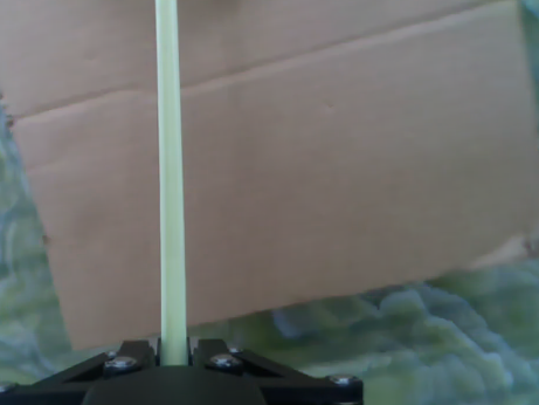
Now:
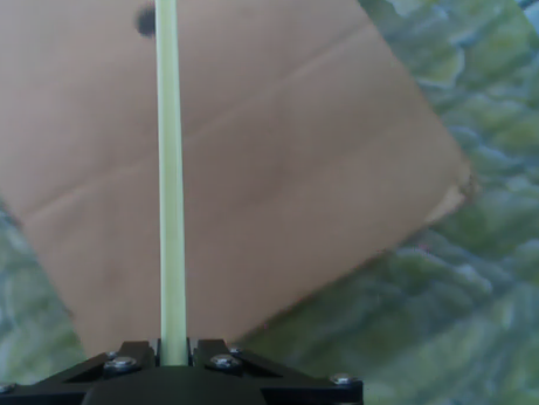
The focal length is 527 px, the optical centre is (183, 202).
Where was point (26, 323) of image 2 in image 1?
[22, 272]
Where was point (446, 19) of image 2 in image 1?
out of view
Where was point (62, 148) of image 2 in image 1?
[102, 95]
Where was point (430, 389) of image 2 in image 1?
out of view
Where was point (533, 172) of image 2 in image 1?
out of view
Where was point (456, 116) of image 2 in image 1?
out of view
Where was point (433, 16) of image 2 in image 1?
out of view
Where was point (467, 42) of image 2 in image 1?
out of view
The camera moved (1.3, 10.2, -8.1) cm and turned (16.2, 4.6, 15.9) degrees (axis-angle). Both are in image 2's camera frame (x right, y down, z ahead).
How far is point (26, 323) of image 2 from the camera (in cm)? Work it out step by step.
In image 1: (22, 272)
Lens distortion: small
Without the rotation = (22, 272) rotated by (-16.2, -4.6, -15.9) degrees = (8, 492)
Shift in y = 492 - 323 = 169 px
Pixels from centre = 492 - 202 = 290 px
Depth = (focal length · move down - pixels from centre · move ahead) / shift = (527 · 10.2 - 290 · (-8.1)) / 169 = (5375.4 - (-2349)) / 169 = 7724.4 / 169 = 45.7 cm
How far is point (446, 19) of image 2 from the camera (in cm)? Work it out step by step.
In image 1: out of view, so can't triangulate
Depth ≈ 47.4 cm
